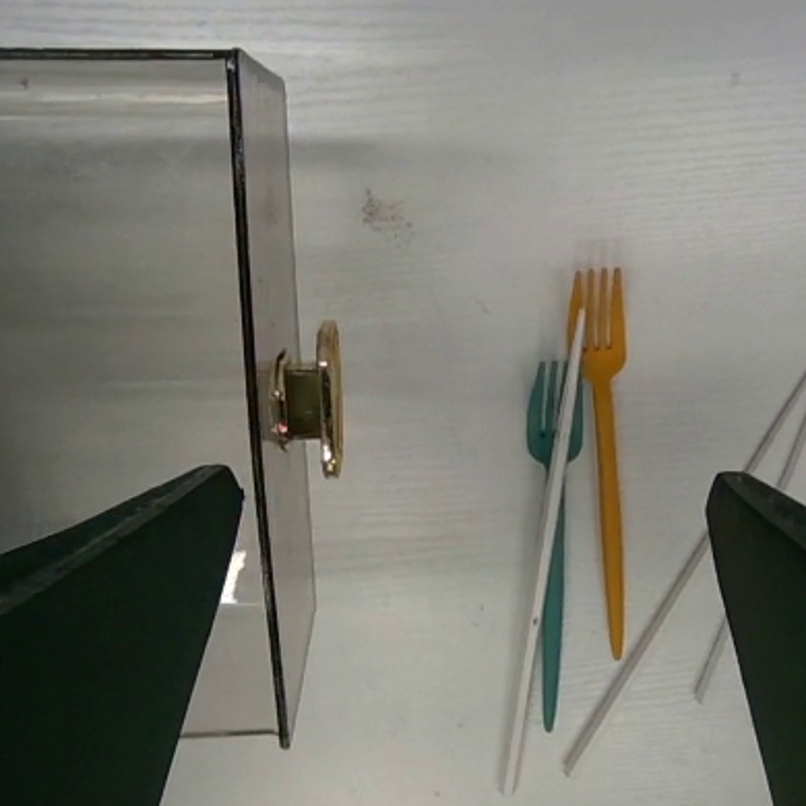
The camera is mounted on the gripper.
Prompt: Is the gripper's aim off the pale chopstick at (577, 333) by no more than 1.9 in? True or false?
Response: false

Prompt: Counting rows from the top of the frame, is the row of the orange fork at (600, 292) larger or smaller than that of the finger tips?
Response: The row number is smaller for the orange fork at (600, 292).

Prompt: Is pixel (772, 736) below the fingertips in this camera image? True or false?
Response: True.

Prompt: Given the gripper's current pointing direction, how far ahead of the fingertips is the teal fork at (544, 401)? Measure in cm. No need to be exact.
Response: Looks like 12 cm.

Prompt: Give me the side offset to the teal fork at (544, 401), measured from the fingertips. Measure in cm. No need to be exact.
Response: About 2 cm to the right, I think.

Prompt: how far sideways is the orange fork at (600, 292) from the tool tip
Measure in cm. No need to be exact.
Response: Probably 4 cm to the right.

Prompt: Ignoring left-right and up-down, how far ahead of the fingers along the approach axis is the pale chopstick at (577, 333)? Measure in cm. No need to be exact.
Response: About 13 cm.

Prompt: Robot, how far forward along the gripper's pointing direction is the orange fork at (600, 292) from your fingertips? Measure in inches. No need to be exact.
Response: Approx. 6 in.

